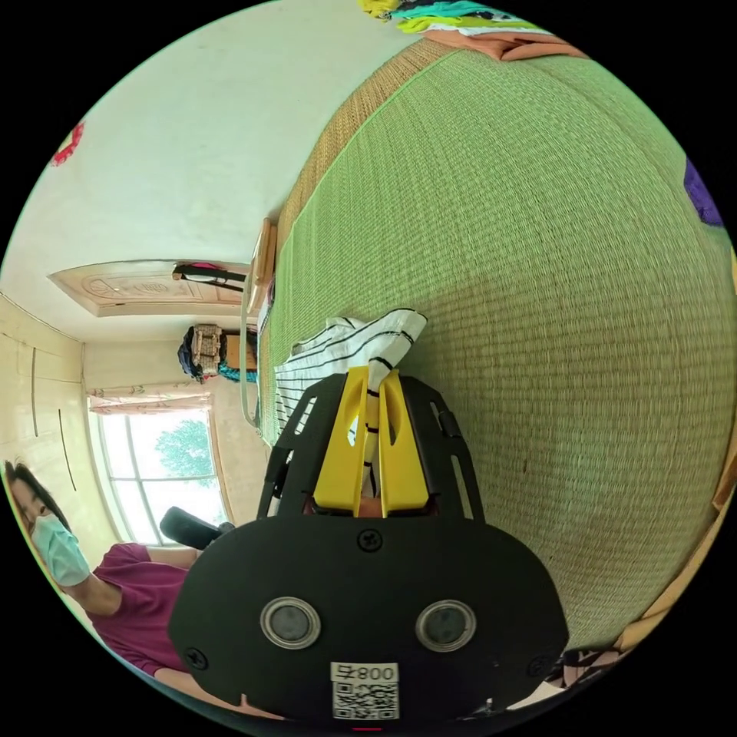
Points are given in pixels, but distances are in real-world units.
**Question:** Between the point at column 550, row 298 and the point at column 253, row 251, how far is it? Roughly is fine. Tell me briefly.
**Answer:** Roughly 141 cm.

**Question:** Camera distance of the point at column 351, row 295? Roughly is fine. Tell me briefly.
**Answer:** Depth: 29 cm.

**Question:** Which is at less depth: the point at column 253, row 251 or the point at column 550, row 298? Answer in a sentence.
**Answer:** The point at column 550, row 298 is closest.

